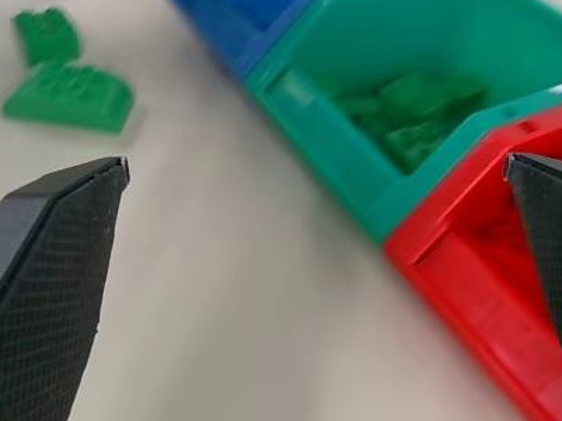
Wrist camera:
In this image, would the red block at (461, 249) be right or left of the green block at (84, 96)?
Answer: Right.
From the red block at (461, 249), which vertical direction in the image leads to the green block at (84, 96)? Say up or down.
Answer: Up.
